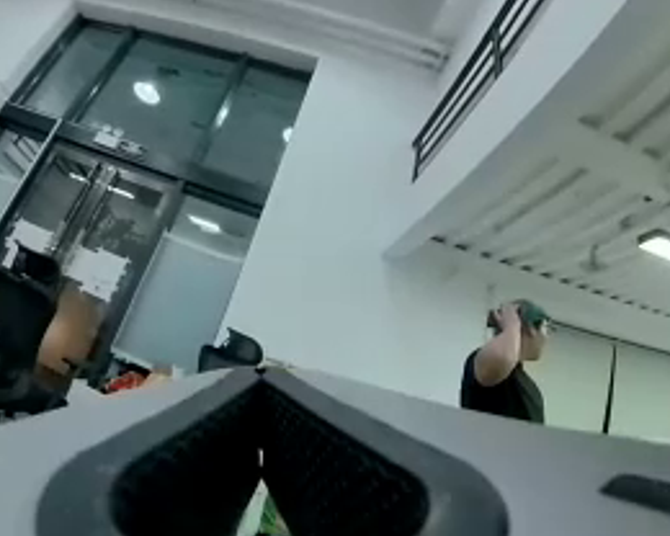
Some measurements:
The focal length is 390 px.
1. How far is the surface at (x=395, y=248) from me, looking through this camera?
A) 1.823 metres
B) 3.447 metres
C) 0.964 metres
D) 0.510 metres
B
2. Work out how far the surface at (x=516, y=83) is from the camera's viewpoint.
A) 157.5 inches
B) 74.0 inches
B
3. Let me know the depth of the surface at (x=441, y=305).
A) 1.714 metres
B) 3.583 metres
B
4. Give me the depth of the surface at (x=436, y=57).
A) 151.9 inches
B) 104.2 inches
A
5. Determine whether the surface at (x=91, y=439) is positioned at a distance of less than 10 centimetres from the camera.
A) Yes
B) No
A
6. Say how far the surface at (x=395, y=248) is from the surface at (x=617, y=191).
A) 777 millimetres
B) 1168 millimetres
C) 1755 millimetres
C
